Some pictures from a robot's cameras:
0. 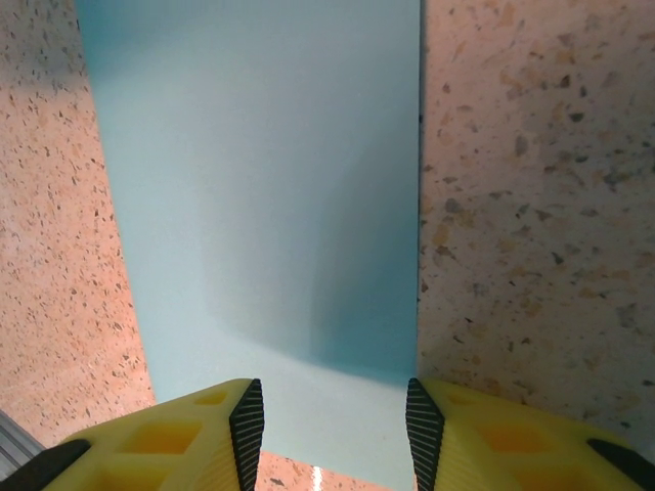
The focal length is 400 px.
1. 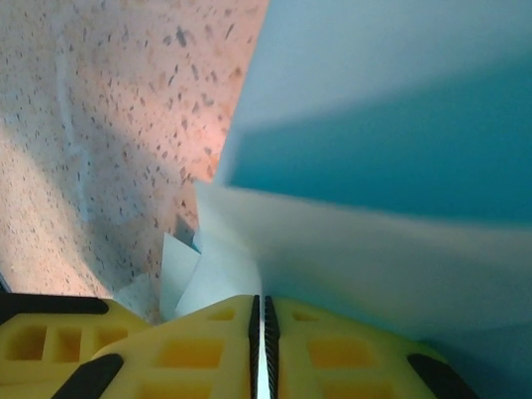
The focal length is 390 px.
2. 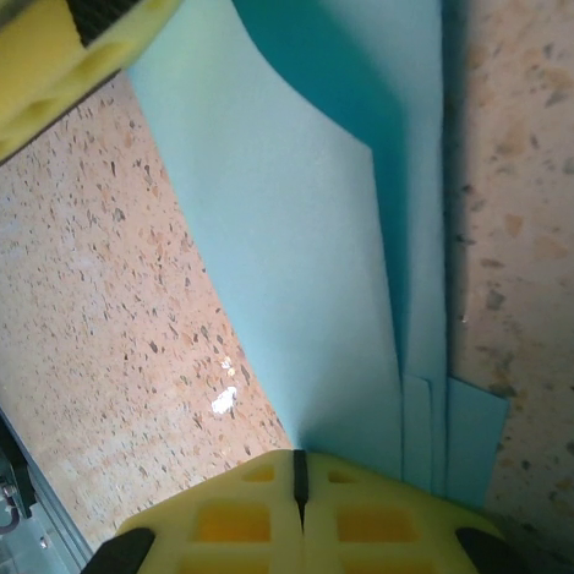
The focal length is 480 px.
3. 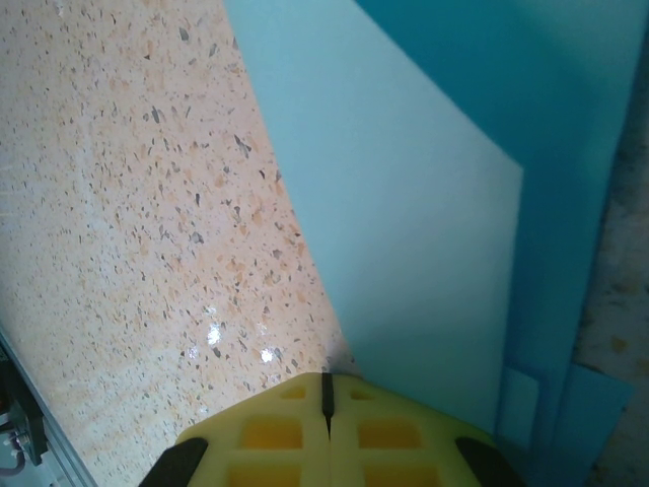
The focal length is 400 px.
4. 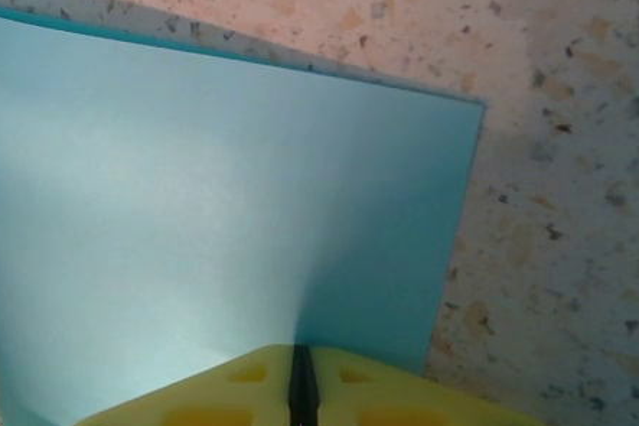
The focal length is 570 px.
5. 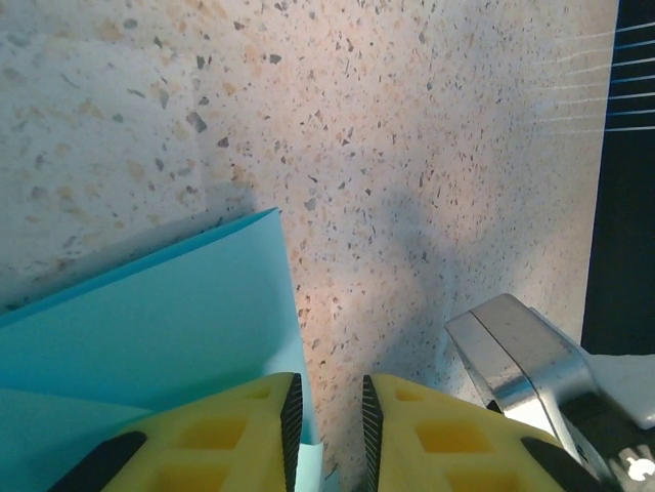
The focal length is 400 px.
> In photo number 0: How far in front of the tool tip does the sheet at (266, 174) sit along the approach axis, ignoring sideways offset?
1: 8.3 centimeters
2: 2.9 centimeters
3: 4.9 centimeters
2
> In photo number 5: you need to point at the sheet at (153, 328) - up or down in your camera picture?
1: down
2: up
2
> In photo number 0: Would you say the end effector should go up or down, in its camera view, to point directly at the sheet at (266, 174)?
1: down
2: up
2
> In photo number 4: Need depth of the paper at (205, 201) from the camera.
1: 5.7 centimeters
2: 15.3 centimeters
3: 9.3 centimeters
3
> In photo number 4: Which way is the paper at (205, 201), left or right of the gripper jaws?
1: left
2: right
1
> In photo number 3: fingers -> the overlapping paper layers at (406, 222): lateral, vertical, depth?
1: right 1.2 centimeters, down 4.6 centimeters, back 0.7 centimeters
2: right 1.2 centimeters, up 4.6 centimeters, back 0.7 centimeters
2
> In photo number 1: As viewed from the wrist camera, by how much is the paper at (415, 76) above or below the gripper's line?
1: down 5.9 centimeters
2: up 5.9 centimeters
2
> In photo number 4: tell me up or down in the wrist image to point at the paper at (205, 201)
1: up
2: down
1
